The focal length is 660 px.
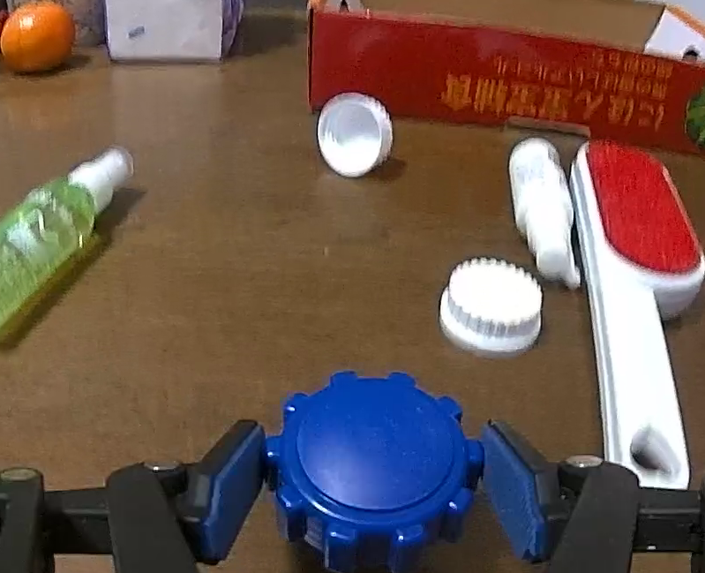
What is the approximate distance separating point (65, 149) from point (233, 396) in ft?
0.778

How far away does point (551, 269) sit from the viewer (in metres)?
0.286

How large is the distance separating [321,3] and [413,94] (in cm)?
8.8

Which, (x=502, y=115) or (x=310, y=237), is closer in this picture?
(x=310, y=237)

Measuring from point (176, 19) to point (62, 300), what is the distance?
0.319 meters

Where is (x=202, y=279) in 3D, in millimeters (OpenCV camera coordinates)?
(-66, -3, 285)

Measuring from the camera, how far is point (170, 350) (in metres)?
0.249

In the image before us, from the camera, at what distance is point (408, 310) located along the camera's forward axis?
0.906 ft

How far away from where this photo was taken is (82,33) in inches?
21.18

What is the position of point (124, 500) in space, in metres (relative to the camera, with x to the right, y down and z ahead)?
(-0.035, 0.032, 0.092)

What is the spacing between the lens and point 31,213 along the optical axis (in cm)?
26.2

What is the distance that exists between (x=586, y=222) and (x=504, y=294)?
75mm

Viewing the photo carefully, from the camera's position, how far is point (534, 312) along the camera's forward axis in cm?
25.4

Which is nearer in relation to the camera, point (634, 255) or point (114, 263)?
point (634, 255)

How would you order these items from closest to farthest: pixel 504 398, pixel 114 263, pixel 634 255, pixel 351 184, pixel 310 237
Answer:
pixel 504 398
pixel 634 255
pixel 114 263
pixel 310 237
pixel 351 184

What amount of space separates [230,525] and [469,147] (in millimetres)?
339

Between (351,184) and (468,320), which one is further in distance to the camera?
(351,184)

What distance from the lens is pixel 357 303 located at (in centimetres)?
27.9

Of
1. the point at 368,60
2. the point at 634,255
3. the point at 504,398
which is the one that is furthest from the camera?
the point at 368,60

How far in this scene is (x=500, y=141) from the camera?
0.417 metres

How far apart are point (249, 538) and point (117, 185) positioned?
0.671 feet

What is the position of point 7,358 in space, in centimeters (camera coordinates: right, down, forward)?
(-13.8, 2.9, 23.7)

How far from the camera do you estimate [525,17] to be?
1.965ft
